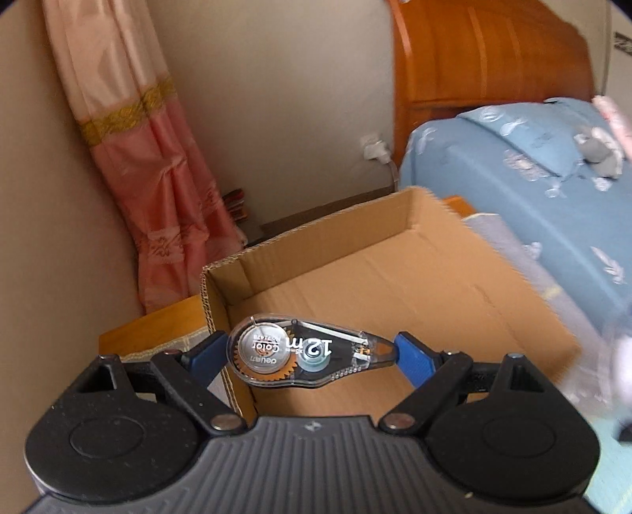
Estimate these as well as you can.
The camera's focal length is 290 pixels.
Say the depth of the open cardboard box @ (415,300). Use a full sentence.
The open cardboard box @ (415,300) lies at roughly 11.2 in from the camera.
Relative to the camera, is the surface at (169,233) nearer than the surface at (240,175)? Answer yes or no.
yes
Does the blue bed @ (533,189) lie beyond 10 in of the camera? Answer yes or no.
yes
Quick check: how far is the blue bed @ (533,189) from the open cardboard box @ (415,300)? Use a full sentence.
Measured point to point, the blue bed @ (533,189) and the open cardboard box @ (415,300) are 23.4 in apart.
What distance is the surface at (121,349) from the camera at? Use a full sentence.
The distance between the lens and the surface at (121,349) is 11.3 in.
I need the actual distance from the surface at (121,349) to the surface at (446,102), not the on-screen one. Use a full sentence.
The straight-line distance between the surface at (121,349) and the surface at (446,102) is 42.7 in.
distance from camera to the surface at (446,102)? Use a full sentence.
The camera is separated from the surface at (446,102) by 32.2 in.
Give the 3D distance separating the surface at (440,177) and the surface at (303,83). Use a full sentence.
The 3D distance between the surface at (440,177) and the surface at (303,83) comes to 20.9 in.
